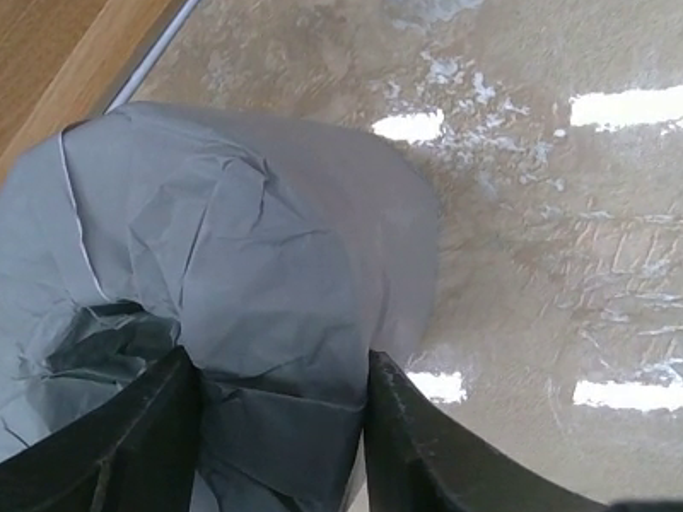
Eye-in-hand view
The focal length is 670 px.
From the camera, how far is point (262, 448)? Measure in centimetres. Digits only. 12.4
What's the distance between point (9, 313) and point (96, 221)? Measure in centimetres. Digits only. 3.0
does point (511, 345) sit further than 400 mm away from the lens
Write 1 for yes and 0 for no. 0
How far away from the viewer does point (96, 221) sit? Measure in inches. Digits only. 5.0
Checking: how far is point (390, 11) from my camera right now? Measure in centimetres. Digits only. 22.0
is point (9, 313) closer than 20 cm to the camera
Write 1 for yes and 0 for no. 1
